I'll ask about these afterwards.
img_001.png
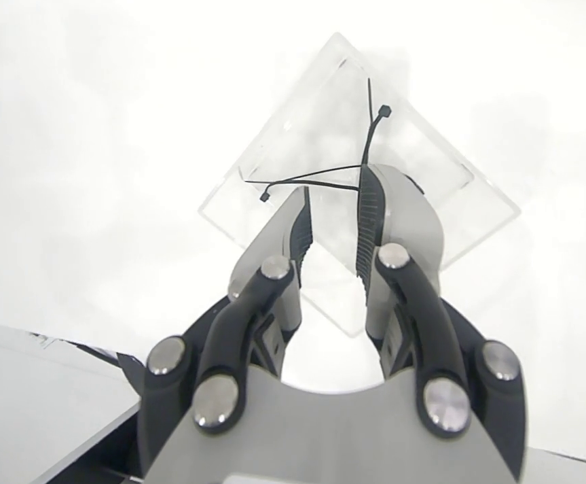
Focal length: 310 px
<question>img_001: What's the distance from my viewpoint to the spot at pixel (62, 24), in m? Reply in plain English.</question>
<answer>About 0.157 meters from the camera.</answer>
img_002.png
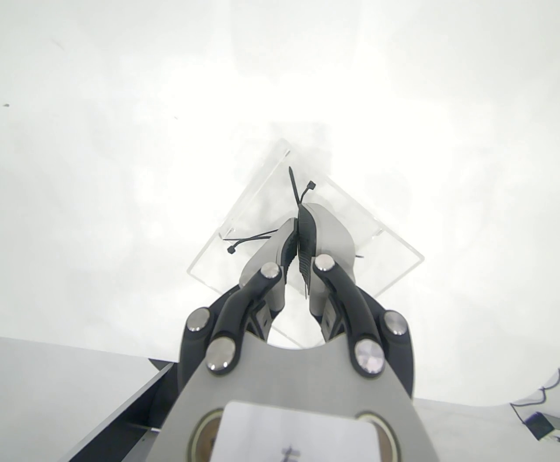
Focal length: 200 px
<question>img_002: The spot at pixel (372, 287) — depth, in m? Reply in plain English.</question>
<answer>It's about 0.160 meters away.</answer>
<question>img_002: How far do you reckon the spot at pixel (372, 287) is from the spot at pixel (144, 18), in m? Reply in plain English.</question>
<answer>Roughly 0.232 meters in a straight line.</answer>
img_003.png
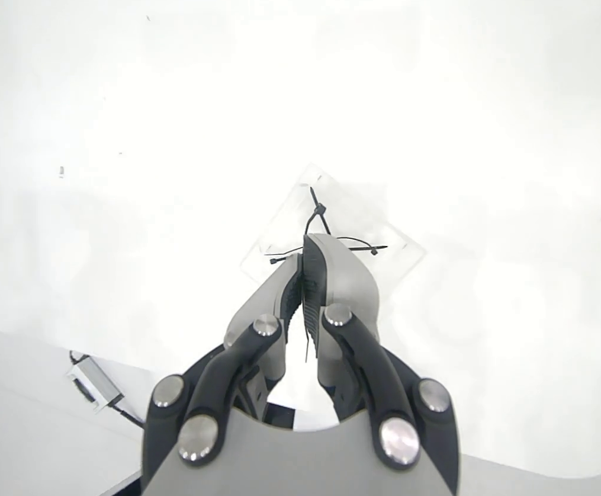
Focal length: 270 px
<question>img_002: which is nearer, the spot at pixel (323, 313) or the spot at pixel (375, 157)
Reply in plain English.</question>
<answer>The spot at pixel (323, 313) sits closer.</answer>
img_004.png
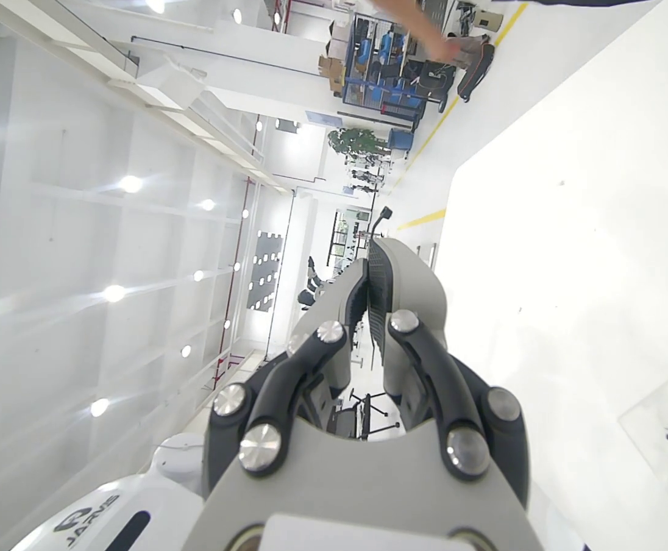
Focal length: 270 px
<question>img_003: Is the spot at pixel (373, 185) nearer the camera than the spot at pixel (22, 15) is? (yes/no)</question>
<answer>yes</answer>
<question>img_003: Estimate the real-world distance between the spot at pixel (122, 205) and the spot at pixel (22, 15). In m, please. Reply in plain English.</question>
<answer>Around 0.192 meters.</answer>
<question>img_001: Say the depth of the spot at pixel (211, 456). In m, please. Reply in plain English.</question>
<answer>Roughly 0.060 meters from the viewpoint.</answer>
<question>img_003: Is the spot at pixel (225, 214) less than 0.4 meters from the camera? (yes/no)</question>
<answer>yes</answer>
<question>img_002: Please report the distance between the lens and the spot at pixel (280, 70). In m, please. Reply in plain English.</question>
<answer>Around 0.114 meters.</answer>
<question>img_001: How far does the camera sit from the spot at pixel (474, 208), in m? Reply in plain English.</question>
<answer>0.146 meters or so.</answer>
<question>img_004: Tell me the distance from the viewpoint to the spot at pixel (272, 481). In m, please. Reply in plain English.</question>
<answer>0.058 meters or so.</answer>
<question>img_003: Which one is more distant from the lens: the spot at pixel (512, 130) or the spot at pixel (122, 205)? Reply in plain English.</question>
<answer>The spot at pixel (122, 205) is deeper.</answer>
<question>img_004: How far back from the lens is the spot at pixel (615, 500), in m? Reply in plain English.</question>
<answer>Approximately 0.246 meters.</answer>
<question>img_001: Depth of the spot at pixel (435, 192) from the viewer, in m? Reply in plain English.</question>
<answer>It's roughly 0.147 meters from the lens.</answer>
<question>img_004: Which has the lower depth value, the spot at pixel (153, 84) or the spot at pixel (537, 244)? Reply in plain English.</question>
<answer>Pretty sure it's the spot at pixel (537, 244).</answer>
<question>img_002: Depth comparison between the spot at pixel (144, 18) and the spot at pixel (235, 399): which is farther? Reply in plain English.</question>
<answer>The farther one is the spot at pixel (144, 18).</answer>
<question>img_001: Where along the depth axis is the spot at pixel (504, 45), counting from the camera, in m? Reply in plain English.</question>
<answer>I'd say 0.106 meters.</answer>
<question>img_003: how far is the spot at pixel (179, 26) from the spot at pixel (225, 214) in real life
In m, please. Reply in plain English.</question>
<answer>That's roughly 0.151 meters.</answer>
